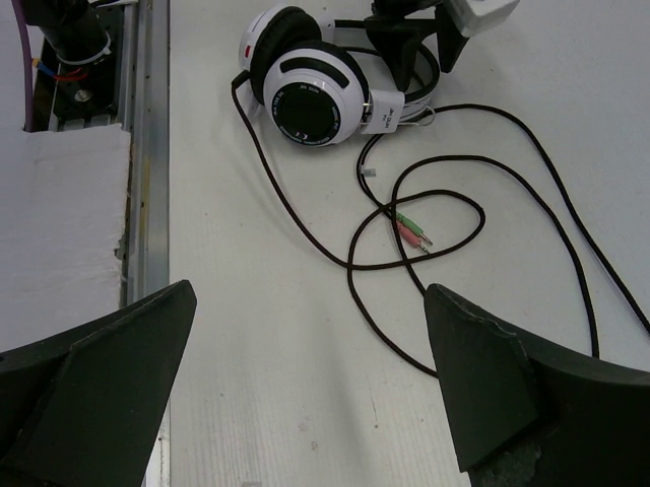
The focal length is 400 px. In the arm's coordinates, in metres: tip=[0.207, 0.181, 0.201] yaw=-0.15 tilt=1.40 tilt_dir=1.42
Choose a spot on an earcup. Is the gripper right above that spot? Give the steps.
Earcup: at (291, 27)
Spot straight below the gripper: (318, 385)
Error right in the image: about -0.028 m
Error up in the image: about 0.305 m
Image right, in the arm's axes = (cos(yaw), sin(yaw)) = (cos(-0.15), sin(-0.15)) = (0.989, -0.149)
Image up, in the arm's axes = (-sin(yaw), cos(yaw)) = (0.149, 0.989)
Move = error right * image right + error up * image up = -0.028 * (0.989, -0.149) + 0.305 * (0.149, 0.989) = (0.018, 0.306) m
Target = tip + move = (0.207, 0.181) + (0.018, 0.306) = (0.225, 0.487) m
Distance to move = sqrt(0.018^2 + 0.306^2) = 0.307 m
Lined up (within 0.02 m)? 0.307 >= 0.02, so no
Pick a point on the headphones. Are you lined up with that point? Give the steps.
Headphones: at (312, 88)
Spot straight below the gripper: (318, 385)
Error right in the image: about -0.008 m
Error up in the image: about 0.232 m
Image right, in the arm's axes = (cos(yaw), sin(yaw)) = (cos(-0.15), sin(-0.15)) = (0.989, -0.149)
Image up, in the arm's axes = (-sin(yaw), cos(yaw)) = (0.149, 0.989)
Move = error right * image right + error up * image up = -0.008 * (0.989, -0.149) + 0.232 * (0.149, 0.989) = (0.027, 0.231) m
Target = tip + move = (0.207, 0.181) + (0.027, 0.231) = (0.234, 0.412) m
Distance to move = sqrt(0.027^2 + 0.231^2) = 0.233 m
Lined up (within 0.02 m)? 0.233 >= 0.02, so no
